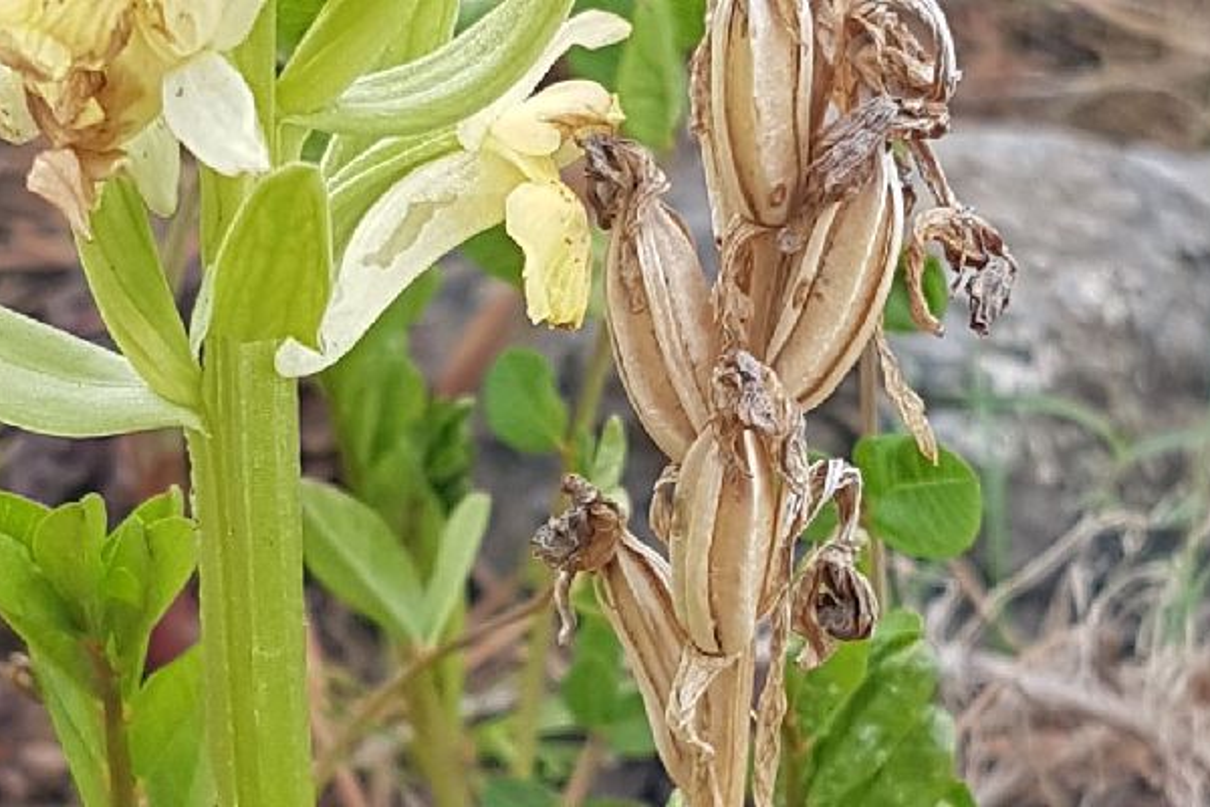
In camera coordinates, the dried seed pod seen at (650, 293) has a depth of 0.17 meters.
